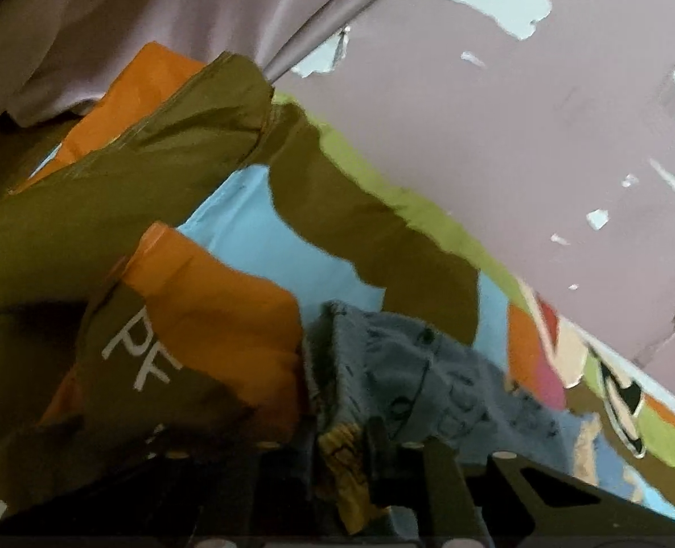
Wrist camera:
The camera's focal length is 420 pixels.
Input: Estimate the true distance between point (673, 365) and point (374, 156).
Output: Just about 62.4 cm.
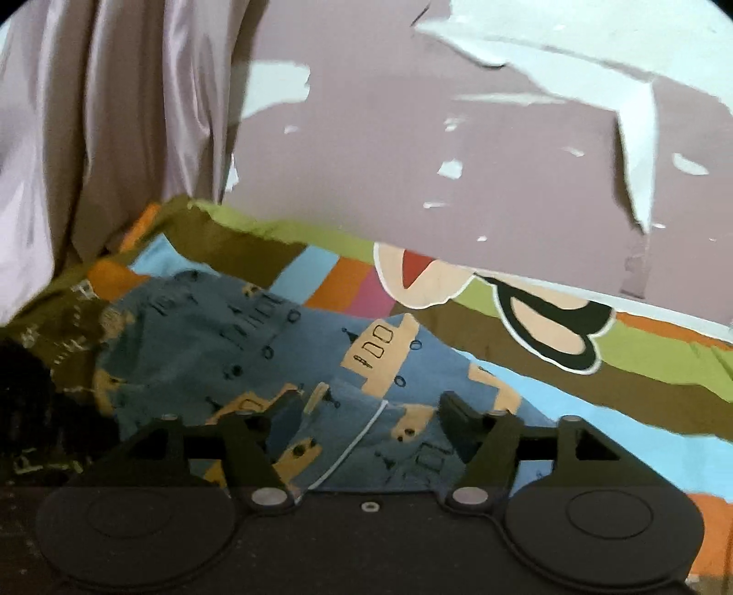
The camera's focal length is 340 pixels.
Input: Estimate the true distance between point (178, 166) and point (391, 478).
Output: Just about 50.5 cm.
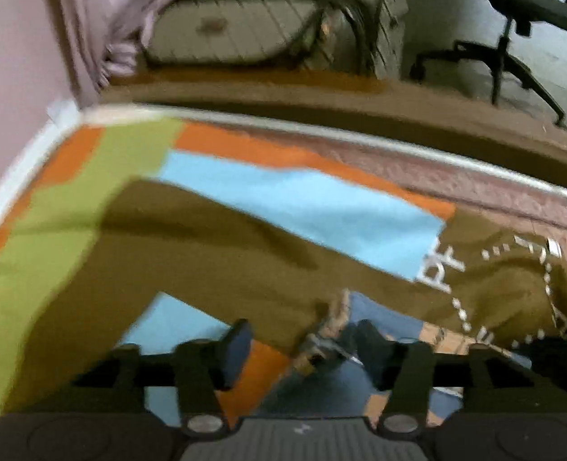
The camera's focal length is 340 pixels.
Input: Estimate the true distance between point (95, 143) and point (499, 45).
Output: Just about 145.1 cm.
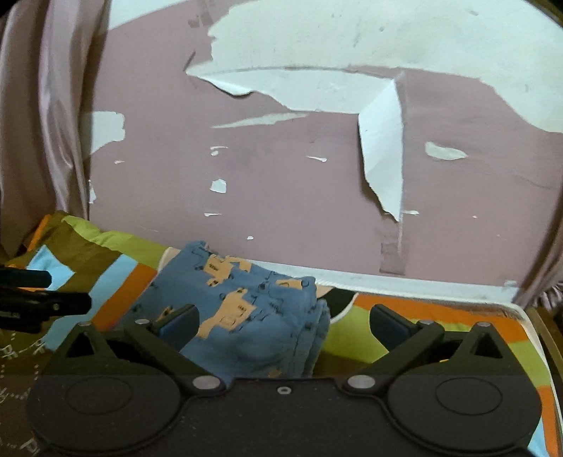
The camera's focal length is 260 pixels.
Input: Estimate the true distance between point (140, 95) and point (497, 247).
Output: Just about 66.7 cm.
